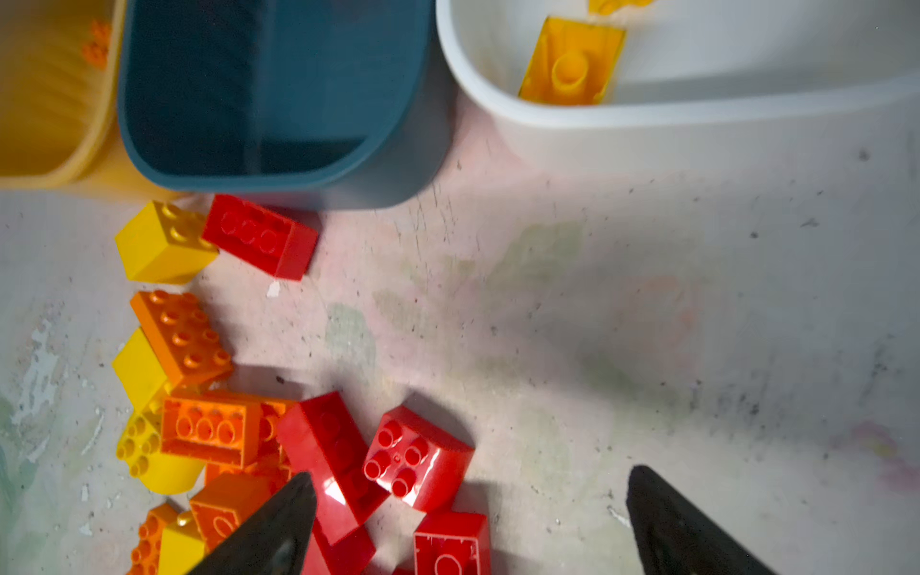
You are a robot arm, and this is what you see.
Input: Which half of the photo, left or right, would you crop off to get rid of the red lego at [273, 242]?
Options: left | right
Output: left
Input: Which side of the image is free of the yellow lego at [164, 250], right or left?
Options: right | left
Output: right
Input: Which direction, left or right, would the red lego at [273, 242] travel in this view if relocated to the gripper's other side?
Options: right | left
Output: right
